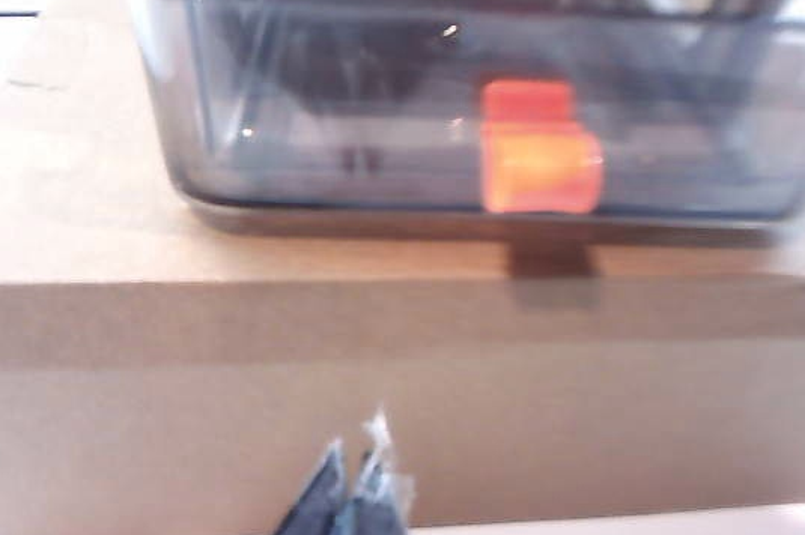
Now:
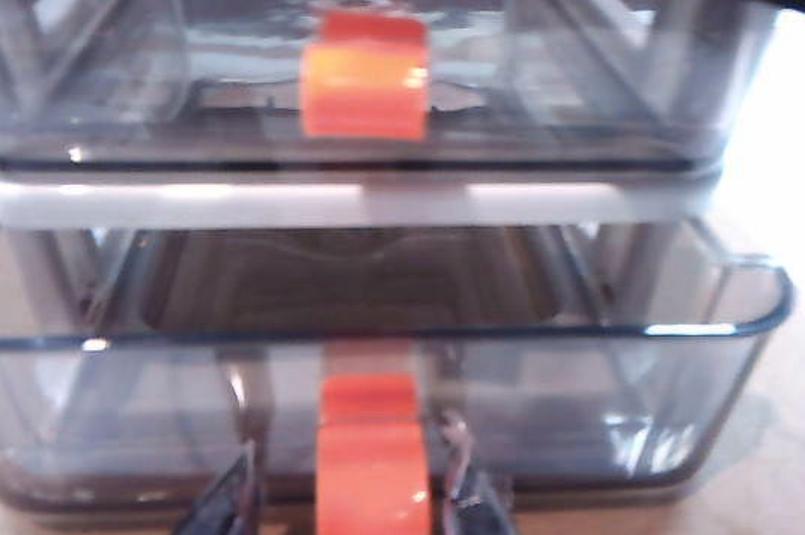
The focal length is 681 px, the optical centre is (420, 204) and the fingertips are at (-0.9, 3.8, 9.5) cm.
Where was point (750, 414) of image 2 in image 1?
out of view
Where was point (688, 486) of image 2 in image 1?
[780, 236]
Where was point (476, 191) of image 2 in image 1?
out of view
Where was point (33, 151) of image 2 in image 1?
out of view
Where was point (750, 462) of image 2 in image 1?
out of view
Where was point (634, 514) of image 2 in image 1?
[734, 252]
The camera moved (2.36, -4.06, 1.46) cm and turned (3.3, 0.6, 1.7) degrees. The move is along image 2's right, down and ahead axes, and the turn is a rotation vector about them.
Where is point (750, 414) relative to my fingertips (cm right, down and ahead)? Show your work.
In image 1: out of view, so can't triangulate
Depth by eye ~ 14.7 cm
Right of the camera = (x - centre x) * depth / focal length = (750 - 420) * 14.7 / 681 = 7.1 cm
Down from the camera = (y - centre y) * depth / focal length = (414 - 204) * 14.7 / 681 = 4.5 cm
Offset = (right, down, depth) - fingertips = (7.1, 4.5, 14.7) - (-0.9, 3.8, 9.5) = (8.0, 0.7, 5.2) cm
Would the fingertips close on that exact spot? no
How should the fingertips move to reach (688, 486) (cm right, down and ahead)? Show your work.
In image 1: (780, 236)
Lens distortion: small
With the camera's turn undone = (780, 236) rotated by (-3.3, -0.6, -1.7) degrees = (774, 265)
Shift in y = 265 - 486 = -221 px
Pixels from centre = 265 - 204 = 61 px
Depth = (focal length * move down - pixels from centre * move ahead) / shift = (681 * (-4.06) - 61 * 1.46) / (-221) = (-2764.86 - 89.06) / (-221) = -2853.92 / (-221) = 12.9 cm
Right of the camera = (x - centre x) * depth / focal length = (688 - 420) * 12.9 / 681 = 5.1 cm
Down from the camera = (y - centre y) * depth / focal length = (486 - 204) * 12.9 / 681 = 5.3 cm
Offset = (right, down, depth) - fingertips = (5.1, 5.3, 12.9) - (-0.9, 3.8, 9.5) = (6.0, 1.5, 3.4) cm
Would the fingertips close on that exact spot? no
